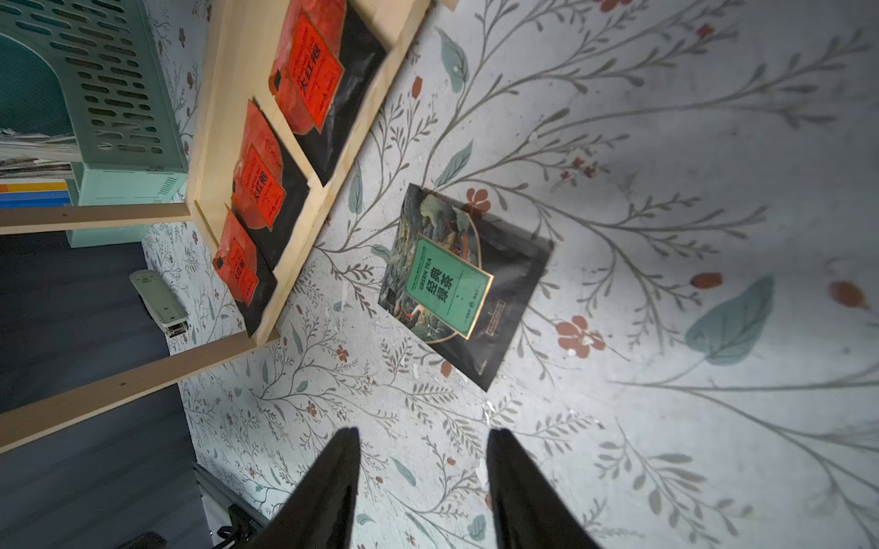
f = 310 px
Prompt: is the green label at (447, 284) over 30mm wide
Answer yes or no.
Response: Yes.

